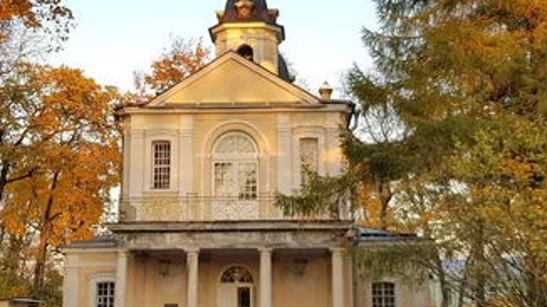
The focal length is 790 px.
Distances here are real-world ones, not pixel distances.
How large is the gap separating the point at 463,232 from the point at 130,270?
1315cm

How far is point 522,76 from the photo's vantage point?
533 inches

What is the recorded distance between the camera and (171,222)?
21.3 m

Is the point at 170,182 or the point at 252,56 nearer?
the point at 170,182

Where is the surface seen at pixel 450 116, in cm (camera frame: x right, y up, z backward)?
(302, 63, -1364)

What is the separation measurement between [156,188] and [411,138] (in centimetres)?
1093

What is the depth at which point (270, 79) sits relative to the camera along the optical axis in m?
23.6

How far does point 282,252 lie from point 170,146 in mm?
4558

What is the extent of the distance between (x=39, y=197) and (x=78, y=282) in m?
12.0

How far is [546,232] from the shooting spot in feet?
35.3

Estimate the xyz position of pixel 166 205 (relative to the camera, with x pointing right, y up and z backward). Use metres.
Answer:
(-3.04, -1.48, -22.55)

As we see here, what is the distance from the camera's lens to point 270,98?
2350cm

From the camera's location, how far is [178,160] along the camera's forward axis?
23166mm

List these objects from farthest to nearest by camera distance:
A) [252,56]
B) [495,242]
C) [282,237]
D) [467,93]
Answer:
1. [252,56]
2. [282,237]
3. [467,93]
4. [495,242]

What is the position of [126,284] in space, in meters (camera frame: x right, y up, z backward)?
(-4.03, -3.59, -21.72)

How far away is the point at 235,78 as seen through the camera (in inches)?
931

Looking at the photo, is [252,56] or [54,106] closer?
[252,56]

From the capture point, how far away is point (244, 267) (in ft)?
76.7

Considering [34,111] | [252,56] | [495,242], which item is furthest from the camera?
[34,111]

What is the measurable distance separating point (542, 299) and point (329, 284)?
11.7m

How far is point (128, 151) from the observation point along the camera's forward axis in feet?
76.8

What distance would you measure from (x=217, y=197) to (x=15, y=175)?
51.8 feet

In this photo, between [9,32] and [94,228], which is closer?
[9,32]
